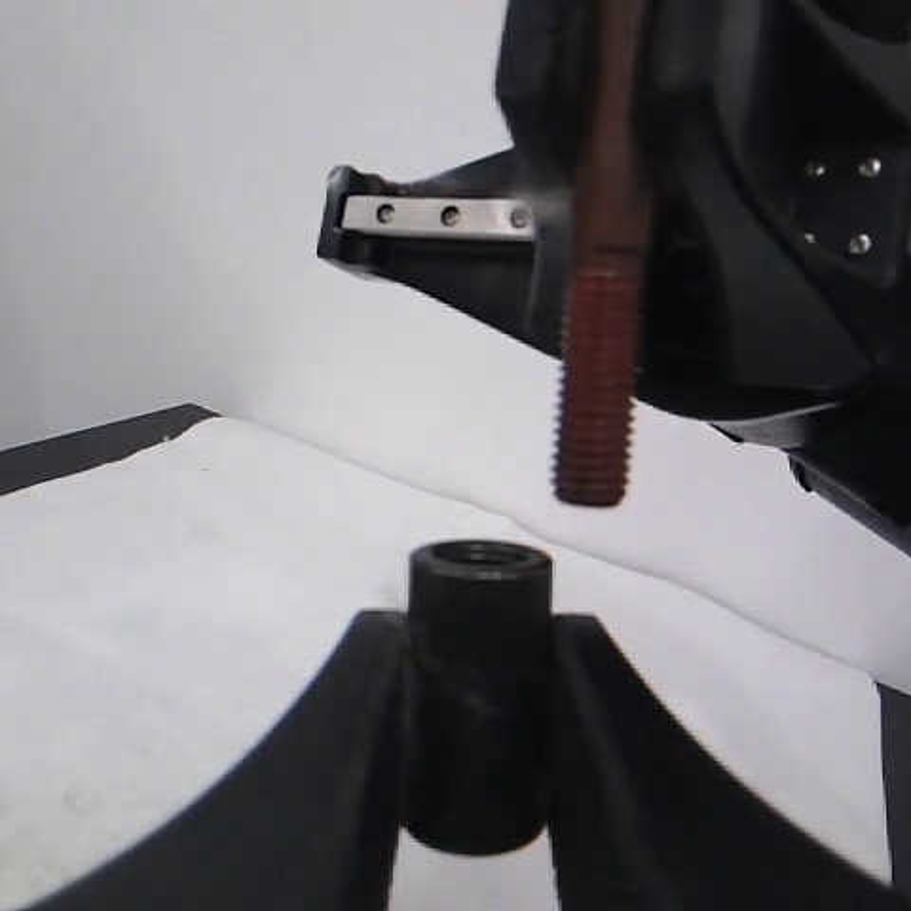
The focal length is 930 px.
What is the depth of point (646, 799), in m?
0.07
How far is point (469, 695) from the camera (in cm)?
10.4
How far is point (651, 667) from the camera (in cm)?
64.1
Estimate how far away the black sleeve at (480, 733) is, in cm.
10.3
